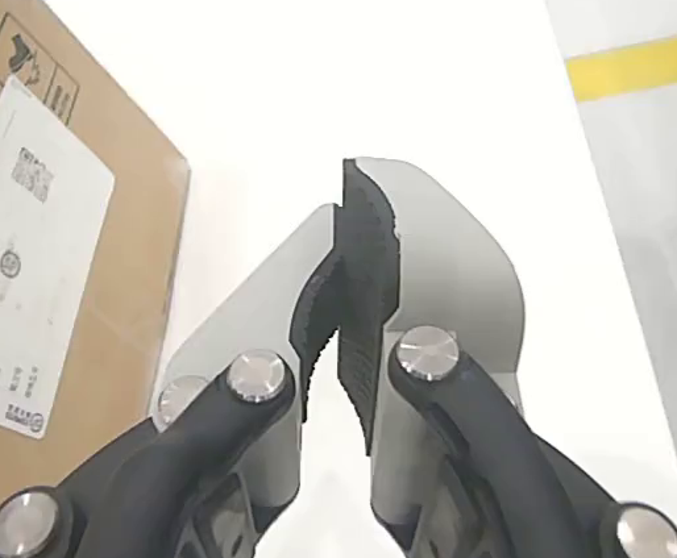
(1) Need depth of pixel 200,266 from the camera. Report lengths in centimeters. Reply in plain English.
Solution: It's 36.0 centimeters away.
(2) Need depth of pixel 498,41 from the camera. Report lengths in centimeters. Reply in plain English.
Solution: It's 35.6 centimeters away.
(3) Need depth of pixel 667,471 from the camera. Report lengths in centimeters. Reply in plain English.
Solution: It's 24.2 centimeters away.
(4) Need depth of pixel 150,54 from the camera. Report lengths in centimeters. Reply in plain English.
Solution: It's 46.1 centimeters away.
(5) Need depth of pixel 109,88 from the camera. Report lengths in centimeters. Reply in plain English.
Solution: It's 31.8 centimeters away.
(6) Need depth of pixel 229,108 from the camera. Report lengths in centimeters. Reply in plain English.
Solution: It's 40.8 centimeters away.
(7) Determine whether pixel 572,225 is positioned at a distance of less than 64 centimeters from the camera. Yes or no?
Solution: Yes
